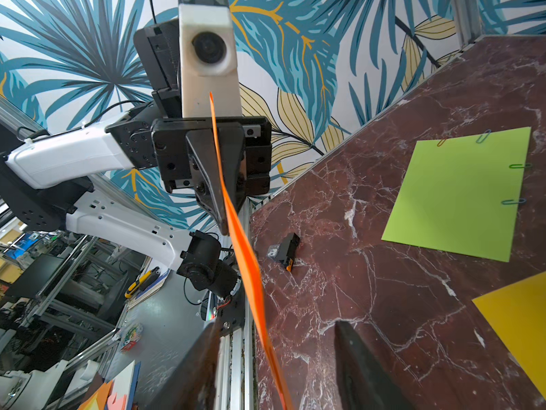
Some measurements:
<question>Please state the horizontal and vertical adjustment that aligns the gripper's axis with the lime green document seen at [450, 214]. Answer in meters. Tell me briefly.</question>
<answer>Move the gripper 0.251 metres right and 0.076 metres down.</answer>
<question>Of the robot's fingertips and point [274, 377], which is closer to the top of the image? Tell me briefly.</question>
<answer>The robot's fingertips are nearer the top of the image than point [274, 377].</answer>
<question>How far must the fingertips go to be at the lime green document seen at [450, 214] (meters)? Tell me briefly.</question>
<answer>approx 0.349 metres</answer>
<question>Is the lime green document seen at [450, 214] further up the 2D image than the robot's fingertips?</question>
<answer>Yes.</answer>
